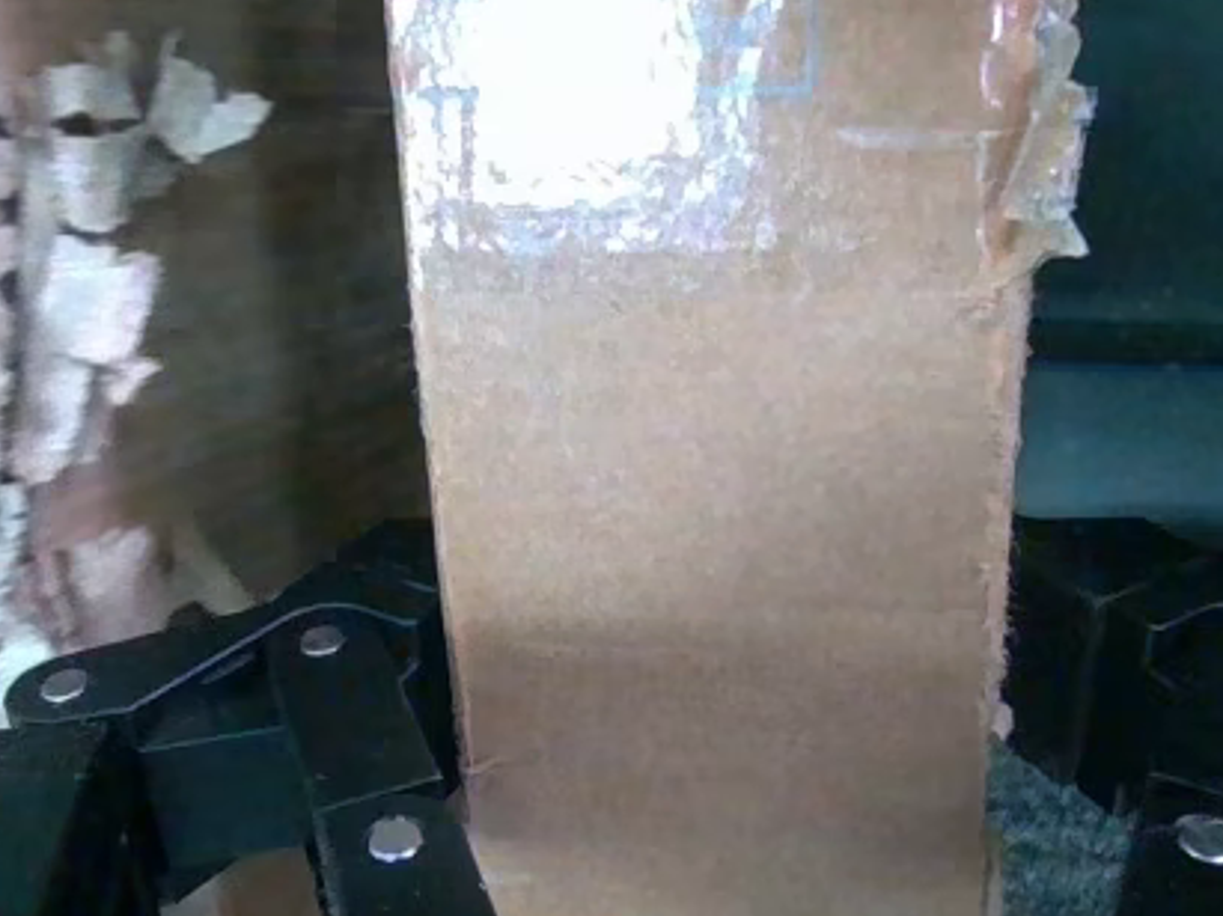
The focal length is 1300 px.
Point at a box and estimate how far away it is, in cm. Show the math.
Position in the image: (724, 391)
Endpoints: (421, 373), (1019, 373)
Size in pixels = 1019 - 421 = 598 px
Physical size ≈ 5.4 cm
Depth = focal length · physical size / size in pixels = 1300 · 5.4 / 598 = 11.7 cm
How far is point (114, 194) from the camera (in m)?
0.13
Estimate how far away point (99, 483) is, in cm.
13.3
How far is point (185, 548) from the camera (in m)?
0.15
